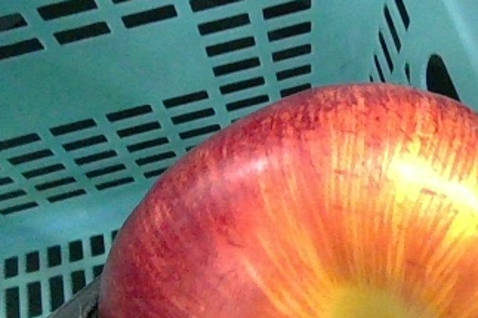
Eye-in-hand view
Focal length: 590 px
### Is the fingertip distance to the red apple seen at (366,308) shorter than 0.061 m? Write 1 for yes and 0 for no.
1

